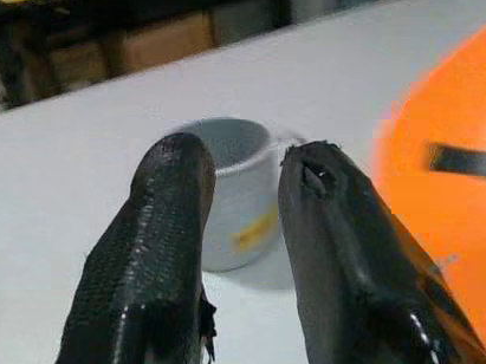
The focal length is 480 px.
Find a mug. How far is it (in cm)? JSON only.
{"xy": [232, 184], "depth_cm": 29.5}
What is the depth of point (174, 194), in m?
0.073
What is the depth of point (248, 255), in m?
0.330
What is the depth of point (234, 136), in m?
0.352
